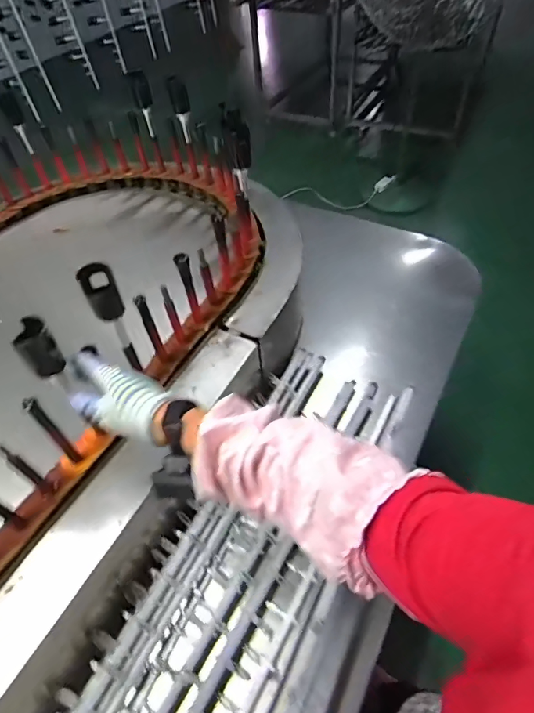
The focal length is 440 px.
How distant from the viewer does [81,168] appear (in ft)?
3.731

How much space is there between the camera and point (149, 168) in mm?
1132

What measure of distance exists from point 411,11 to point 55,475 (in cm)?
260.8

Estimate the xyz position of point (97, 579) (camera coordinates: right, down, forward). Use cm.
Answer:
(-24.7, 32.5, 64.0)

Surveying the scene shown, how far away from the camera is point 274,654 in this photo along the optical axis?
630 mm

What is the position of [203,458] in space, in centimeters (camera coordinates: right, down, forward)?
(-5.9, 9.6, 41.3)

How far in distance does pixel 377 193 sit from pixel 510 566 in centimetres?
228.2

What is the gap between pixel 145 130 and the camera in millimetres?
1068

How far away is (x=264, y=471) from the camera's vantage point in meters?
0.398

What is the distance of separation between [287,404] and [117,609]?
430mm

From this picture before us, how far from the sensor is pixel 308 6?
2.272 m

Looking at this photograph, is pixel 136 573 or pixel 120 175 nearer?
pixel 136 573

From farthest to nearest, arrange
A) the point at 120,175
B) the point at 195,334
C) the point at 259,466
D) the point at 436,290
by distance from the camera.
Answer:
1. the point at 120,175
2. the point at 436,290
3. the point at 195,334
4. the point at 259,466

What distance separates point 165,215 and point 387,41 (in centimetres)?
201.7

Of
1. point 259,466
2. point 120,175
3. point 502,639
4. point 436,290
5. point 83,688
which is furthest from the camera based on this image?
point 120,175

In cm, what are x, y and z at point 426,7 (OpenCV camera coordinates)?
(76.3, -167.1, 210.2)

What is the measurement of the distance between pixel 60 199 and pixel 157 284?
0.354m

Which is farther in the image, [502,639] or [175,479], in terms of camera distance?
[175,479]

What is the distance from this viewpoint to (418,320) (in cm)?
105.5

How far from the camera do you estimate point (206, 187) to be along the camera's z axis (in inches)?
42.87

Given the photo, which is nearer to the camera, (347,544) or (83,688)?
(347,544)

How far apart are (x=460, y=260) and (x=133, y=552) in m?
1.002

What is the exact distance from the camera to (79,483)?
59.6 cm
